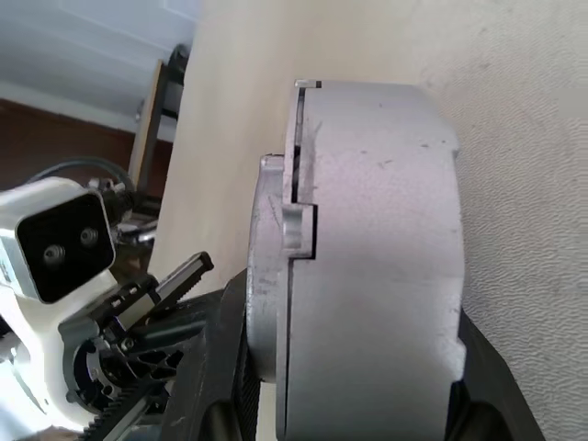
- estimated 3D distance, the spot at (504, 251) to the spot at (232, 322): 7.8 cm.
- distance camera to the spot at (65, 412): 15.1 cm.
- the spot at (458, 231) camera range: 5.8 cm.
